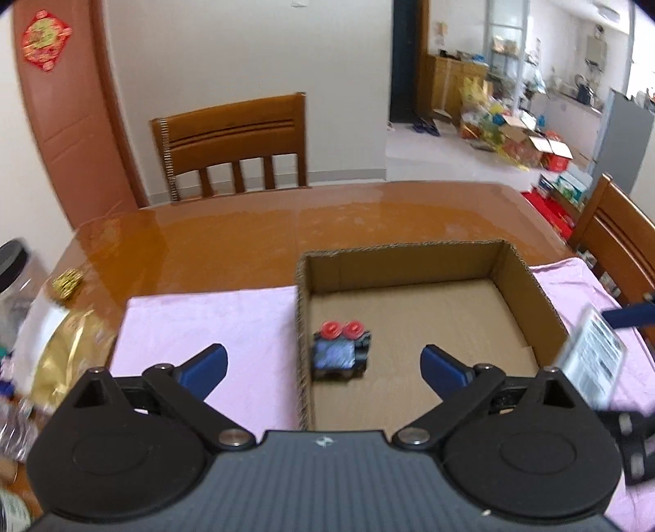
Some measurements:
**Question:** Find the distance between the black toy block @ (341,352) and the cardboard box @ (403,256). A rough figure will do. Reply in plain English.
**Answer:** The Euclidean distance from the black toy block @ (341,352) to the cardboard box @ (403,256) measures 13 cm.

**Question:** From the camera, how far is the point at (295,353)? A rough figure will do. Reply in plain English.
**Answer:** The range from the camera to the point at (295,353) is 31 cm.

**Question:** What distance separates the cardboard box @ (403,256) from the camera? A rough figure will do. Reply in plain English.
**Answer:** Measured from the camera, the cardboard box @ (403,256) is 33 cm away.

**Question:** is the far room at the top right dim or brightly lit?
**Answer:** it's brightly lit, with some areas looking almost washed out.

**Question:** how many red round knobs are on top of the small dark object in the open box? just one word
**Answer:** two

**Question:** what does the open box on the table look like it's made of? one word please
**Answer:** cardboard

